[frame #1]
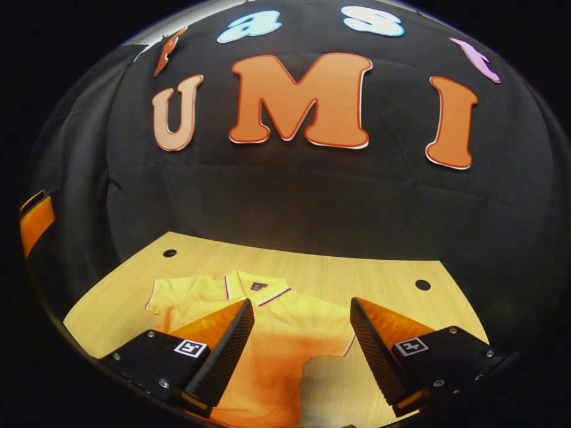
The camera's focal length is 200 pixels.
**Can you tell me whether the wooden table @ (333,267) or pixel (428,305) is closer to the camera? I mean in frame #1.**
pixel (428,305)

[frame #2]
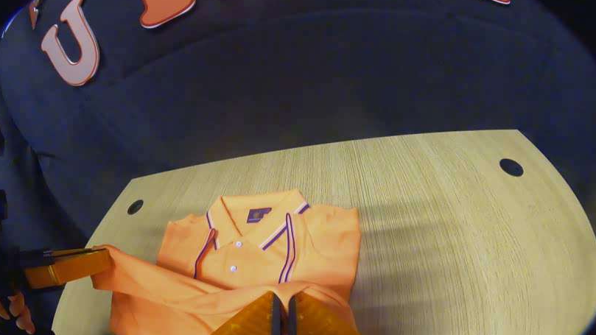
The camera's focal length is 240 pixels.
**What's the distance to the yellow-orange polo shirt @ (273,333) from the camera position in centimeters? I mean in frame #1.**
29.4

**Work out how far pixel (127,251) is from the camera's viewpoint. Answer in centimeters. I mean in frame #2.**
33.8

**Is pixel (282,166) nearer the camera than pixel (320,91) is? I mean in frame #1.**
nope

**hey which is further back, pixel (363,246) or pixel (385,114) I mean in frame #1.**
pixel (363,246)

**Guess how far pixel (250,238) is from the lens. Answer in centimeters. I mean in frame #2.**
30.5

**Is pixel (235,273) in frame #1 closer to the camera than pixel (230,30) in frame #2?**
nope

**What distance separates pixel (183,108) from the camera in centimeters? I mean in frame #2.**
43.3

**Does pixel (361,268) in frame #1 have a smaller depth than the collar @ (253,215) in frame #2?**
nope

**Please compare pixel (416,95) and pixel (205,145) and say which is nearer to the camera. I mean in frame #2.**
pixel (416,95)

